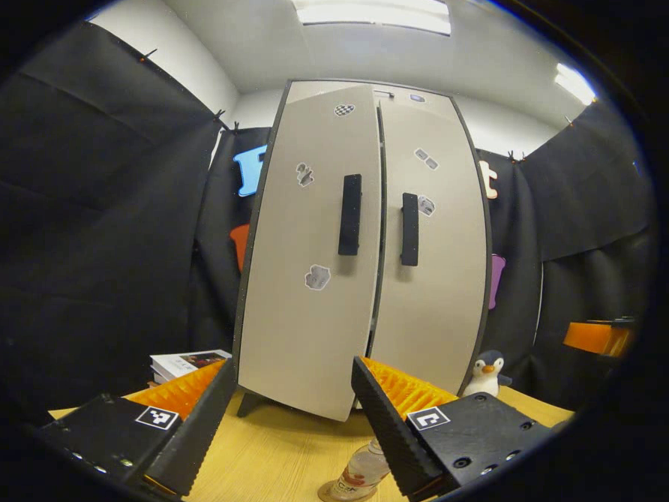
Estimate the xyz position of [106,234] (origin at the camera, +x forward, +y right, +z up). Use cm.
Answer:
(55.4, -79.2, 7.4)

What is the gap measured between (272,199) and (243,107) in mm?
1944

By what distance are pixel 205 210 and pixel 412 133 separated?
1064mm

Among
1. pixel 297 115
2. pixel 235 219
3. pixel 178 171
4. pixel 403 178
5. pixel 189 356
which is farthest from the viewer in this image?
pixel 235 219

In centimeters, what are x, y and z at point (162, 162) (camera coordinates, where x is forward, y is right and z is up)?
(77.6, -72.6, 45.2)

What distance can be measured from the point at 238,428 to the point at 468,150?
0.927m

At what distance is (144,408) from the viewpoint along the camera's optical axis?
0.053 meters

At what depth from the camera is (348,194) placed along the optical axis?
0.424m

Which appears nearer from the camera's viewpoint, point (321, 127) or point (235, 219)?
point (321, 127)

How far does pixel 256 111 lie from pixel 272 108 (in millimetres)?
144

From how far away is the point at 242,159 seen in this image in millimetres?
1165

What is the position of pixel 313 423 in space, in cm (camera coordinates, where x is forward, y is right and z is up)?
(48.7, -3.3, -52.6)

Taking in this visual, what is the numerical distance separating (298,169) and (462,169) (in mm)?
369

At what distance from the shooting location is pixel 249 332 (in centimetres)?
44.3

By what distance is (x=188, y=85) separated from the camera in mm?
1076

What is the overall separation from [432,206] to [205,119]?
4.152 feet

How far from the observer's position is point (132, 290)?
0.680 meters

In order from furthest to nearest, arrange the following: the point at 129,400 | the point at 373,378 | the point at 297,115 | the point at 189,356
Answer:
the point at 189,356 → the point at 297,115 → the point at 373,378 → the point at 129,400

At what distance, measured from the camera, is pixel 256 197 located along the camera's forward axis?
0.506 meters

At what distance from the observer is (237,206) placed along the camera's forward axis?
44.99 inches

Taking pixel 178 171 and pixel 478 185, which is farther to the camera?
pixel 178 171

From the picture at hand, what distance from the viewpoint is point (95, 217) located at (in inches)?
19.76
